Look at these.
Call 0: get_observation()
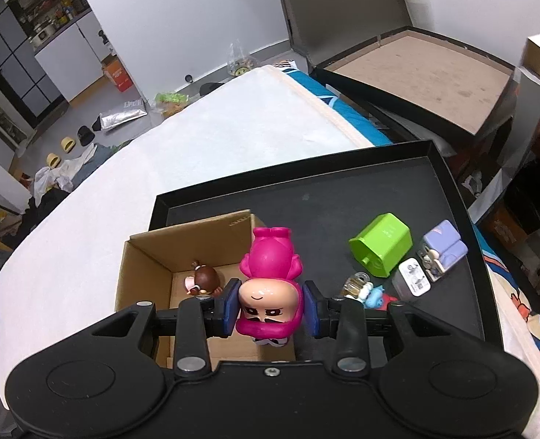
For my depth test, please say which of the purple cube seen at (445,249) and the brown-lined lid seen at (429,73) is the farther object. brown-lined lid
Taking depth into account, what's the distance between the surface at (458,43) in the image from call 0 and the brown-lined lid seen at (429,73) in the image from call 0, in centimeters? 22.0
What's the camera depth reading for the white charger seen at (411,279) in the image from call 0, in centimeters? 23.3
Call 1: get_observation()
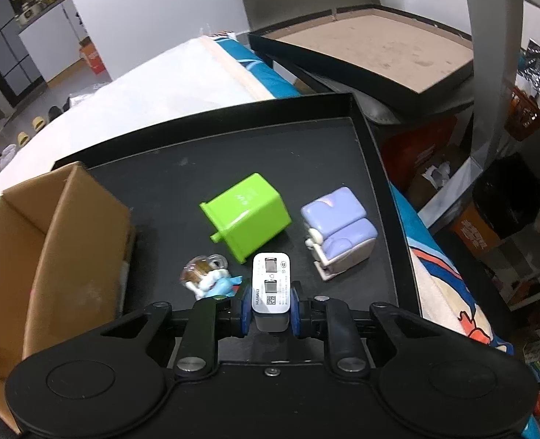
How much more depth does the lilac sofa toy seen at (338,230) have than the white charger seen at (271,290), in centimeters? 5.3
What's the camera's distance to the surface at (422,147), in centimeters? 49.0
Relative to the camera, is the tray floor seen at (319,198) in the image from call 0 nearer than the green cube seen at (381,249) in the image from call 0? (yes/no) no
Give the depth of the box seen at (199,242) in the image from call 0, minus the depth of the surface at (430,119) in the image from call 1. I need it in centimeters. -4.9
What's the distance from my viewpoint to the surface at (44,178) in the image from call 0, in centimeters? 113.2
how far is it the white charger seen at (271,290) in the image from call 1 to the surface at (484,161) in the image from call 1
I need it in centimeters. 46.8
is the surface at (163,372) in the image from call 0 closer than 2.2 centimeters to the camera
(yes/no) no
